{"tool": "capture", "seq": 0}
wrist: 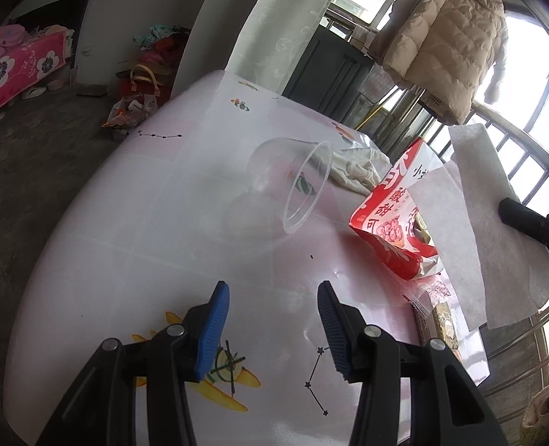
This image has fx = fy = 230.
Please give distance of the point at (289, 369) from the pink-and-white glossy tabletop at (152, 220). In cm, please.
About 13.3 centimeters, straight-line.
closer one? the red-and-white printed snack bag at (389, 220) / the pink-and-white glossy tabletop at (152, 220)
The pink-and-white glossy tabletop sits closer.
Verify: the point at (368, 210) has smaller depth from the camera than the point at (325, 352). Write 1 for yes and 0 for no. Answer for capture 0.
0
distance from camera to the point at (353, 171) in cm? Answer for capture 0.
The depth is 32.6 centimeters.
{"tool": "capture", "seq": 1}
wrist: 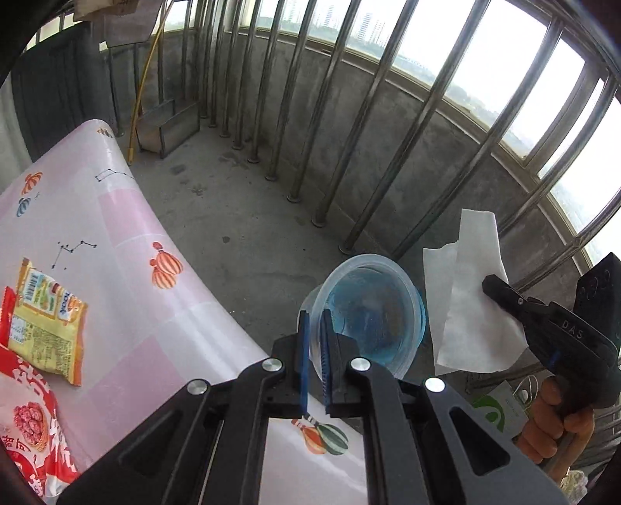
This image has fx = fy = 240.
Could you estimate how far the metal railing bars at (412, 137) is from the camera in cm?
43.6 centimeters or so.
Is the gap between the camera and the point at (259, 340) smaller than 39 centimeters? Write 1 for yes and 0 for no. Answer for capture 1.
0
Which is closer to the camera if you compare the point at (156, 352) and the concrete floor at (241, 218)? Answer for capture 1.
I'd say the point at (156, 352).
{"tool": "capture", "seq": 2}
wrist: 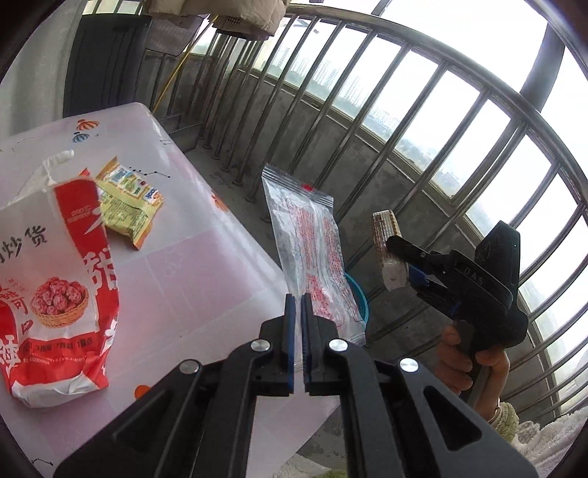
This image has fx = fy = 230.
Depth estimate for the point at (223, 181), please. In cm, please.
Its depth is about 114.3 centimeters.
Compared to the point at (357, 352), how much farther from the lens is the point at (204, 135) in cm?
Depth difference is 124.3 centimeters.
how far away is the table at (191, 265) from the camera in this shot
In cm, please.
About 23.1 centimeters from the camera.
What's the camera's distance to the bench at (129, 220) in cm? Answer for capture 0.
Somewhere near 13.3 centimeters.
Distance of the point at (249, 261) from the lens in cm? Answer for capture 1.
It's 73.7 centimeters away.
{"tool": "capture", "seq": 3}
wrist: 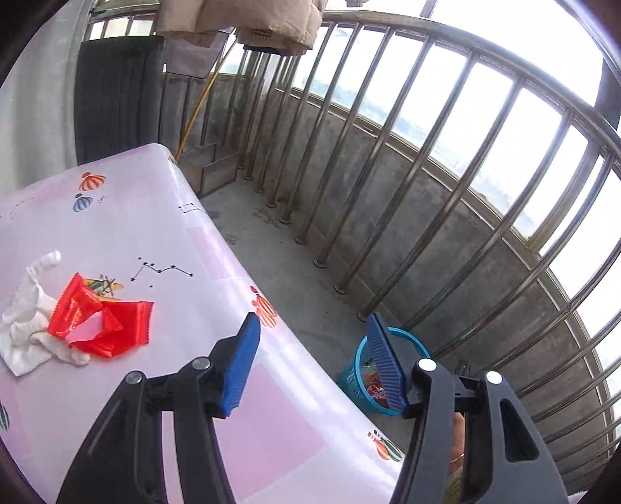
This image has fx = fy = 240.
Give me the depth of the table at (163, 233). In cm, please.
Estimated at 27.5 centimeters.
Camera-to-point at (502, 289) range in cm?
55.0 centimeters from the camera.
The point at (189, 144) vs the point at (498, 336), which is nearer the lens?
The point at (498, 336) is nearer the lens.
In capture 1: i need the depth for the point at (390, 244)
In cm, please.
Somewhere near 81.6 centimeters.
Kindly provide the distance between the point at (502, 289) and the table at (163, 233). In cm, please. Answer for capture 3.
It's about 83.6 centimeters.
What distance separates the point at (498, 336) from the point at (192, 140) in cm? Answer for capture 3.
Best guess: 181.1 centimeters.
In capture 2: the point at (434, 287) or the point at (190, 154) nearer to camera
The point at (434, 287) is the nearer one.
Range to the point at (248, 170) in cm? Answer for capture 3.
The camera is 131.3 centimeters from the point at (248, 170).
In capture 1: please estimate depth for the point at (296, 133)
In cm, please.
About 80.0 centimeters from the camera.
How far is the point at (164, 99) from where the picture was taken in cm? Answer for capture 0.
I'd say 90.8 centimeters.
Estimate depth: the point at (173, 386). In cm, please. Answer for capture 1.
Approximately 14.1 centimeters.
